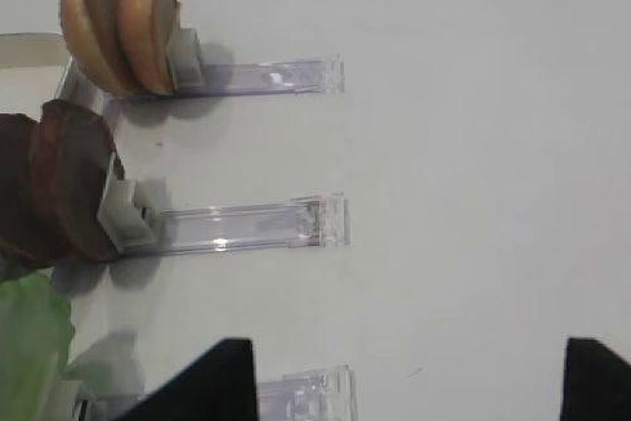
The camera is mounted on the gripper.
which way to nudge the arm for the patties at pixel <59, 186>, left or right left
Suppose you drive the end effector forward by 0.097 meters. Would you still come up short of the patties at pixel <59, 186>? Yep.
